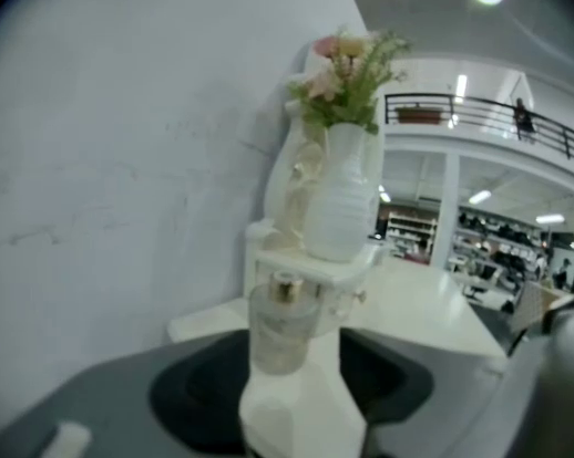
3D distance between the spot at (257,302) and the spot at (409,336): 23.5 centimetres
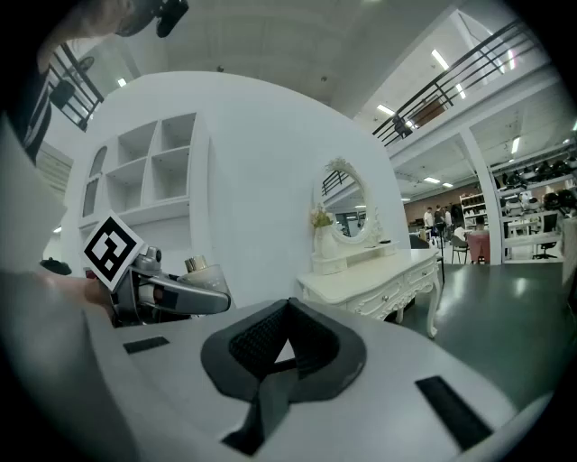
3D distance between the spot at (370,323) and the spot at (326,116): 165.5 centimetres
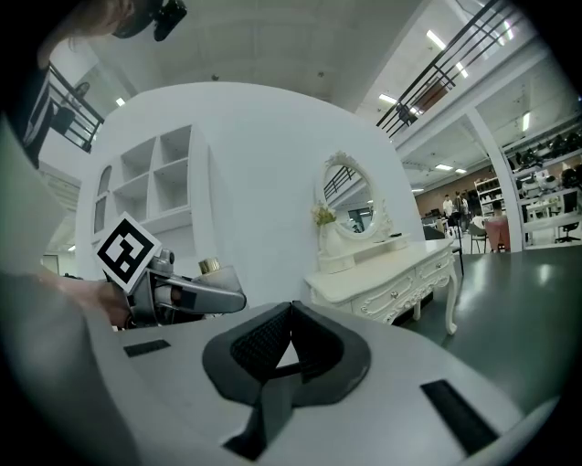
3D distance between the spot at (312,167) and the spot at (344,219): 47.0 centimetres
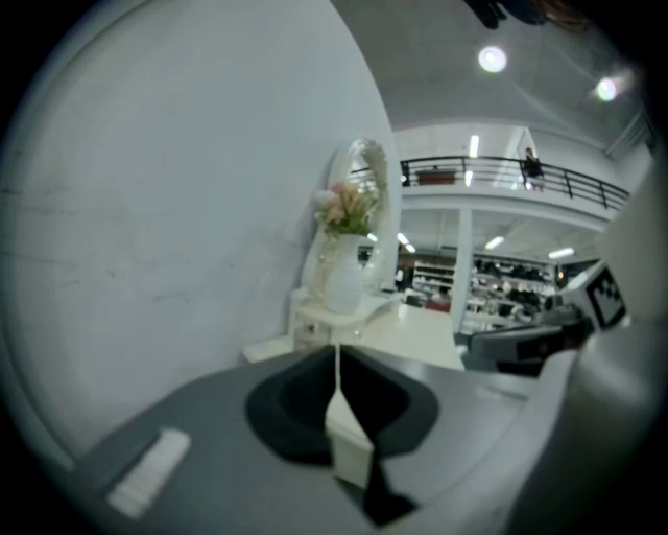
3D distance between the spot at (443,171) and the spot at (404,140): 163.7 centimetres
